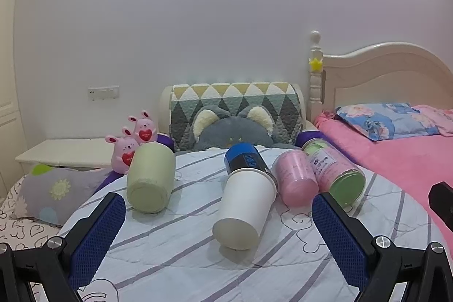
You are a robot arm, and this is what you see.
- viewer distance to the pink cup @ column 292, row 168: 311 mm
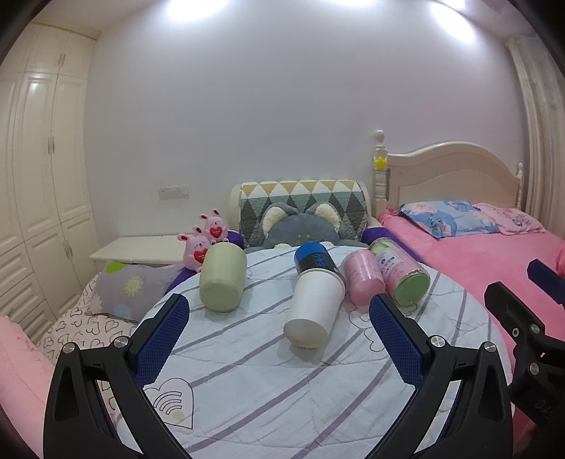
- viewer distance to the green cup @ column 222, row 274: 306 mm
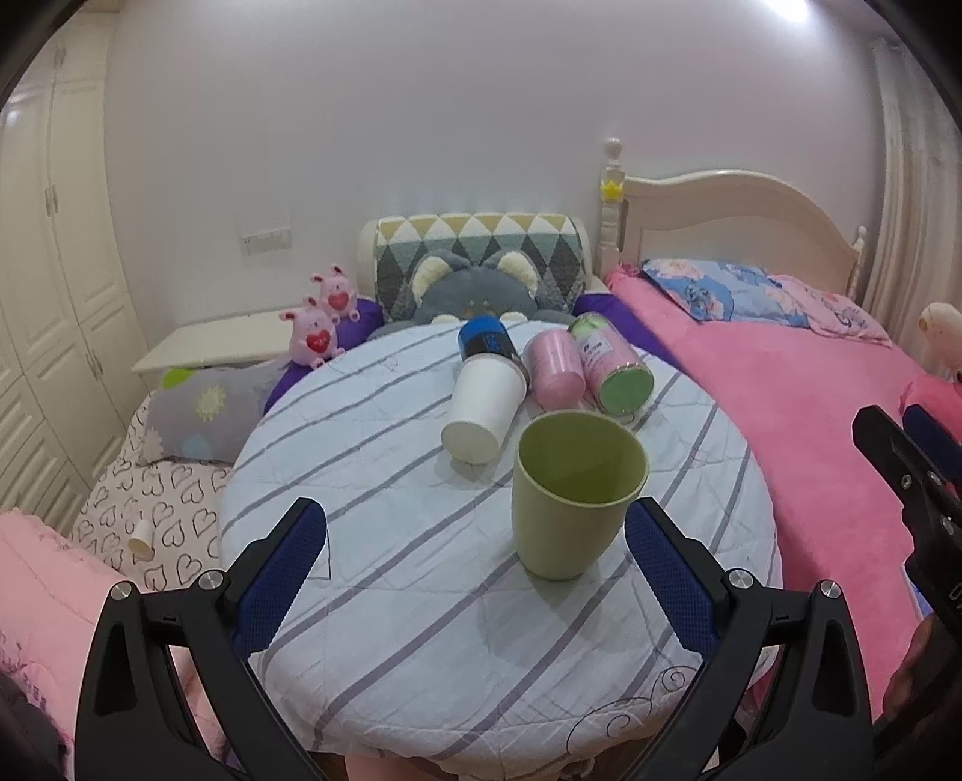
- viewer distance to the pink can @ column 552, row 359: 381 mm
